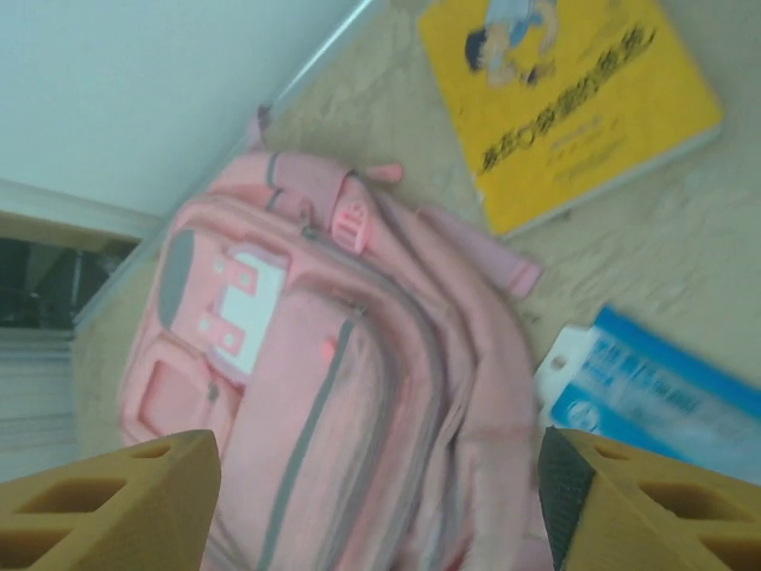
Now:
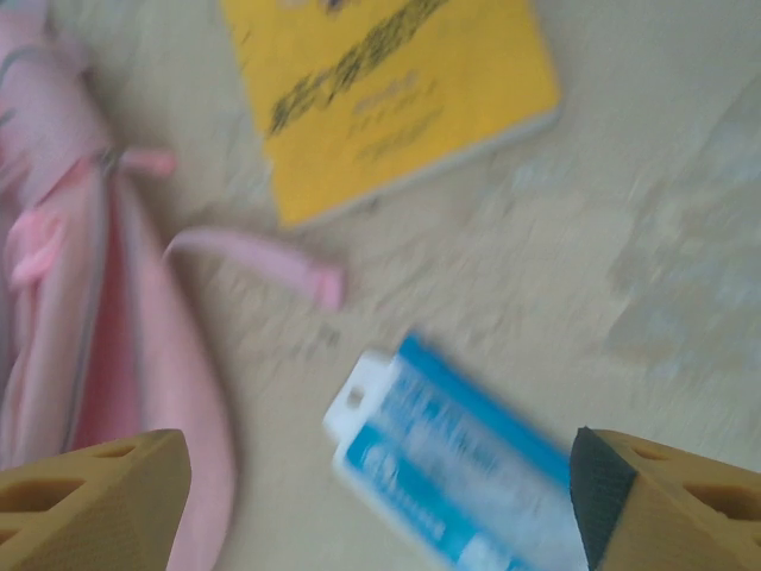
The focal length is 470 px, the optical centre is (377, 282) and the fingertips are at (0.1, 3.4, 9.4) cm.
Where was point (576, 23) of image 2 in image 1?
[730, 66]
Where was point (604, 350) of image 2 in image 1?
out of view
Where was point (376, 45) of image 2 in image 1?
[567, 102]
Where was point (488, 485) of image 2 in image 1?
[688, 424]
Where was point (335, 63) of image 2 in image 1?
[534, 118]
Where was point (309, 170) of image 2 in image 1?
[516, 193]
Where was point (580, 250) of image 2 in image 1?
[752, 227]
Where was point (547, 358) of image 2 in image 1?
[732, 315]
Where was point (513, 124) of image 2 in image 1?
[685, 139]
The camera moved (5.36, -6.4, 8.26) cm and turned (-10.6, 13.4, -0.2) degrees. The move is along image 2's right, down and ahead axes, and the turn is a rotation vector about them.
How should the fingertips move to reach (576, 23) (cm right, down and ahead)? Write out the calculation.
Same point in image 1: (730, 66)
Lens distortion: small
Without the rotation = (730, 66) rotated by (10.6, -13.4, 0.2) degrees = (607, -9)
Parallax in y = -9 - 23 = -32 px
Pixels from centre = -9 - 282 = -291 px
Depth = (focal length · move down - pixels from centre · move ahead) / parallax = (470 · (-6.4) - (-291) · 8.26) / (-32) = (-3008 - (-2403.66)) / (-32) = -604.34 / (-32) = 18.9 cm
Right of the camera ≈ 8.1 cm
Down from the camera ≈ -10.6 cm
Offset = (right, down, depth) - fingertips = (8.1, -10.6, 18.9) - (0.1, 3.4, 9.4) = (8.0, -14.0, 9.5) cm
If I closed now, would that point be between the fingertips? no
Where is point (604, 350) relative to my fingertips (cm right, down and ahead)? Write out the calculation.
Same point in image 1: out of view, so can't triangulate
Depth by eye ≈ 19.2 cm
Right of the camera = (x - centre x) · depth / focal length = (604 - 377) · 19.2 / 470 = 9.3 cm
Down from the camera = (y - centre y) · depth / focal length = (350 - 282) · 19.2 / 470 = 2.8 cm
Offset = (right, down, depth) - fingertips = (9.3, 2.8, 19.2) - (0.1, 3.4, 9.4) = (9.2, -0.6, 9.8) cm
If I closed now, would that point be between the fingertips? no
